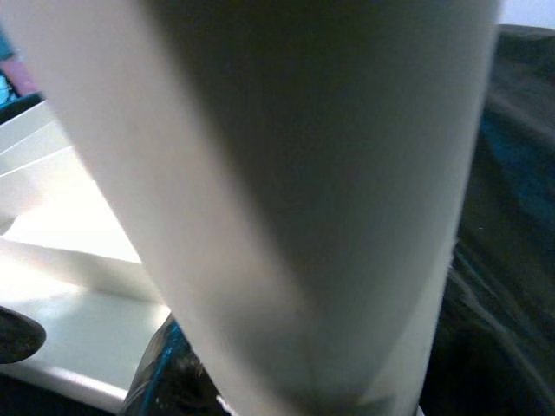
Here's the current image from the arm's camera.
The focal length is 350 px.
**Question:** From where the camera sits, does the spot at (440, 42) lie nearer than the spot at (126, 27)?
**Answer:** no

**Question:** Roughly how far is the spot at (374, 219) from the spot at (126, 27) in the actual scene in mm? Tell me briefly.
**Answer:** Somewhere around 39 mm.

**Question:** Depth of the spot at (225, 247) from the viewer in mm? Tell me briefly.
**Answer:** I'd estimate 50 mm.

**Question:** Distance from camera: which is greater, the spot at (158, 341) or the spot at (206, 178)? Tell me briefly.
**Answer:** The spot at (158, 341) is deeper.

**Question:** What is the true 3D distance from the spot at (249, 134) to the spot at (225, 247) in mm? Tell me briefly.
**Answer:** Close to 17 mm.

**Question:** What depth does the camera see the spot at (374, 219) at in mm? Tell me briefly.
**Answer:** About 49 mm.

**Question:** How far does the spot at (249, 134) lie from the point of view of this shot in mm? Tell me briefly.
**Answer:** Maybe 41 mm.

